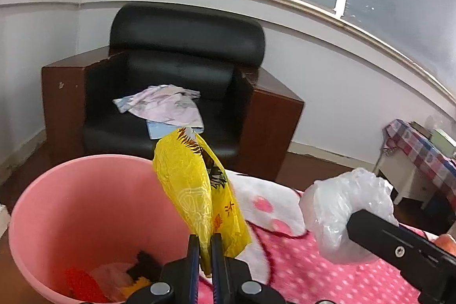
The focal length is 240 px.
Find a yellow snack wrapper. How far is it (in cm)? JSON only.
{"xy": [191, 173], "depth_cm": 13.4}
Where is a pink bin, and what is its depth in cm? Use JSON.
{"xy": [90, 212], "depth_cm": 33.6}
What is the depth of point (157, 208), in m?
0.326
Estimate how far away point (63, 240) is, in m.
0.304
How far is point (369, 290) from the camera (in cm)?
24.9
